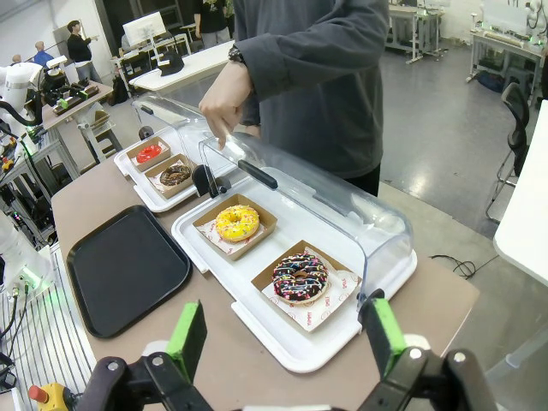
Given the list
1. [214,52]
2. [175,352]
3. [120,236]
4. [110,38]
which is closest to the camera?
[175,352]

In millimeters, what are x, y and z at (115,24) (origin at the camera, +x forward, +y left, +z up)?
(4568, 3039, 3579)

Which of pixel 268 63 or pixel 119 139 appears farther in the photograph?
pixel 119 139

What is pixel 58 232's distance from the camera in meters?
0.778

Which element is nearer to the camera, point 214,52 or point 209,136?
point 209,136

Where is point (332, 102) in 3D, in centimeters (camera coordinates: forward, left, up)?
(63.9, -12.7, 24.0)

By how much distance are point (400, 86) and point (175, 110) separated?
127.01 inches

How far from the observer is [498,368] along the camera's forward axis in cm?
73.5

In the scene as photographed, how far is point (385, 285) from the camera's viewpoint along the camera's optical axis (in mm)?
465

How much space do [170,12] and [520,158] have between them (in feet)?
18.472

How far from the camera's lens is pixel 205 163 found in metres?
0.702

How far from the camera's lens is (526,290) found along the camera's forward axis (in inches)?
47.04

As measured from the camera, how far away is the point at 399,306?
0.466 meters

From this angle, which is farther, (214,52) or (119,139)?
(119,139)

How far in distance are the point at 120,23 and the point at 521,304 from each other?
677.8 centimetres

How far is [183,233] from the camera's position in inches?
26.01

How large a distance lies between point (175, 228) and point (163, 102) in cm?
42.9

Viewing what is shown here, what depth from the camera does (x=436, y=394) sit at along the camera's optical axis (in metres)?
0.083

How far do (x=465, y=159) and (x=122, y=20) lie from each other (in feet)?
19.656

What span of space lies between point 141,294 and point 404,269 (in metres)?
0.505

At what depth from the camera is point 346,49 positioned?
44.0cm

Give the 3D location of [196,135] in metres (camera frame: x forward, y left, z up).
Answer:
(0.664, 0.175, 0.171)

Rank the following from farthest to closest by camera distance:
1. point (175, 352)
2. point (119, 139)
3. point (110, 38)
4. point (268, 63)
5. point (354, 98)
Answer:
point (110, 38), point (119, 139), point (354, 98), point (268, 63), point (175, 352)
